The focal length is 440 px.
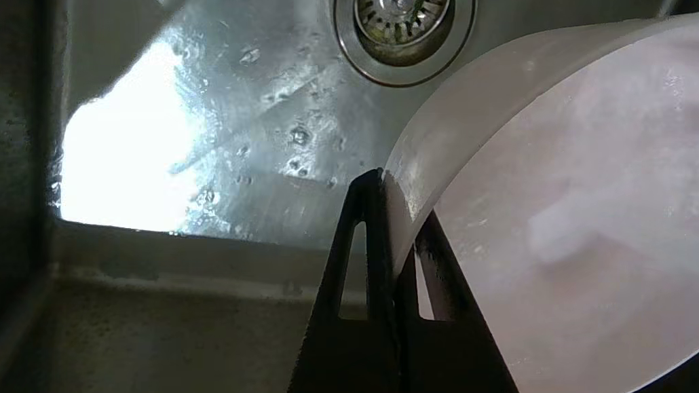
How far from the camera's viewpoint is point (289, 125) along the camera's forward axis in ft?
1.207

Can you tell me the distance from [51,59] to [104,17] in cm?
4.7

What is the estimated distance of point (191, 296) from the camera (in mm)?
382

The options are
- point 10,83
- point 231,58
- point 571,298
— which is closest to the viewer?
point 571,298

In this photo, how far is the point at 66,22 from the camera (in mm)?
296

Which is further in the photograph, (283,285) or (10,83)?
(283,285)

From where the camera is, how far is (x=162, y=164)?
352 millimetres

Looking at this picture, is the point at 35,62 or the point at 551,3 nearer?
the point at 35,62

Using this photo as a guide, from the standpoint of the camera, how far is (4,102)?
0.824 ft

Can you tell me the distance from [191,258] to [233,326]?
2.76 inches

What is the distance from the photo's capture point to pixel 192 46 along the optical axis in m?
0.326

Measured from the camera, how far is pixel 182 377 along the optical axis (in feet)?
1.030

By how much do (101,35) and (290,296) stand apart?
260mm

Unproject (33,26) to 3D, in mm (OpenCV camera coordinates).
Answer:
(-199, -108, 273)

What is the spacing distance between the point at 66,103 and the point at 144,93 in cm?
5.5

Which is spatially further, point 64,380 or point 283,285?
point 283,285

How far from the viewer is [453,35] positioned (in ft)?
1.234

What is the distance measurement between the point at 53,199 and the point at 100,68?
11.2 cm

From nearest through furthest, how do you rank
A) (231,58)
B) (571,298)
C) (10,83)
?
(571,298) → (10,83) → (231,58)

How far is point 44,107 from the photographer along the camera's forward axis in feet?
1.007

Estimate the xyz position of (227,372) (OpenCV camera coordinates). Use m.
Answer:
(-0.092, 0.134, 0.328)

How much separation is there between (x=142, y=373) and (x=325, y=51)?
0.279 m

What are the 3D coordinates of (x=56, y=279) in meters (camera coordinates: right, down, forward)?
(-0.242, 0.069, 0.354)
